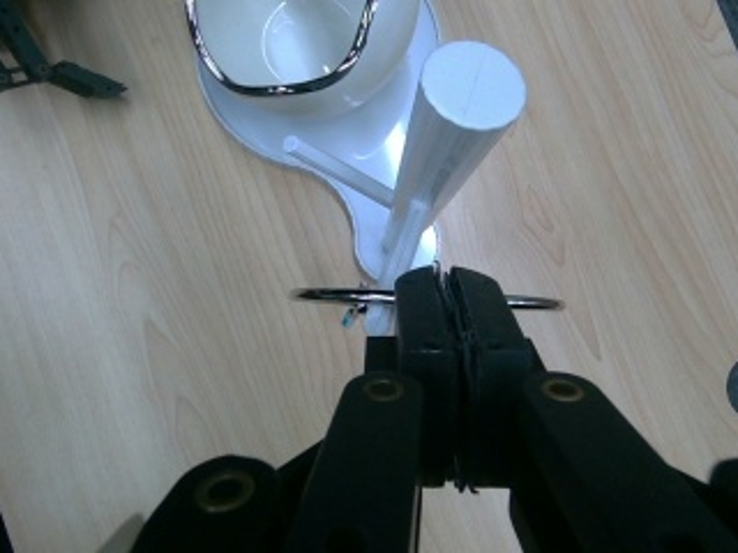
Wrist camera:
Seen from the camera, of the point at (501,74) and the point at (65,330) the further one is the point at (65,330).
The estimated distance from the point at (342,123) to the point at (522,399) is 11.8 inches.
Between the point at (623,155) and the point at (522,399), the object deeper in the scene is the point at (623,155).
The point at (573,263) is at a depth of 13.6 inches.
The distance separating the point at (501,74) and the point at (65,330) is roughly 13.6 inches.
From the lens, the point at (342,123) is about 13.5 inches away.
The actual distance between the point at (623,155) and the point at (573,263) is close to 3.5 inches.
